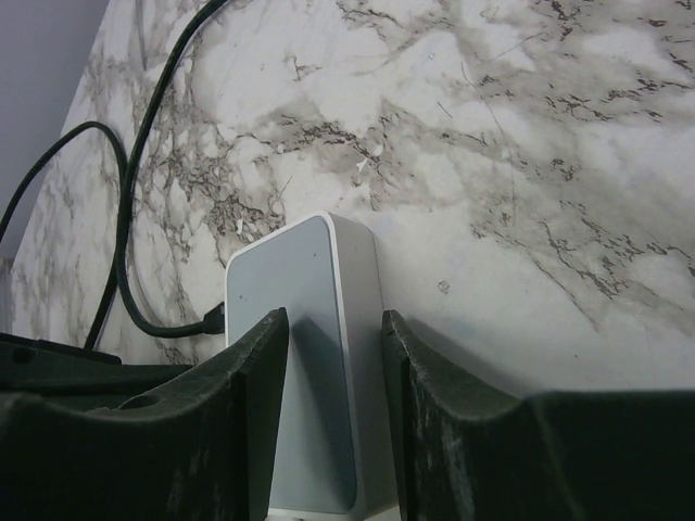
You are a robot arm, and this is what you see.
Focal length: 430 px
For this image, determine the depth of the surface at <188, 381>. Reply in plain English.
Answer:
About 8.5 cm from the camera.
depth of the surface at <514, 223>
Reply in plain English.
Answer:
Approximately 13.0 cm.
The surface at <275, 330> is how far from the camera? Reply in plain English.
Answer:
Estimated at 12.4 cm.
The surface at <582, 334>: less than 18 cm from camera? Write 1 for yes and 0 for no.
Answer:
1
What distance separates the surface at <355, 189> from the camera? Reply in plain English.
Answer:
17.7 cm.
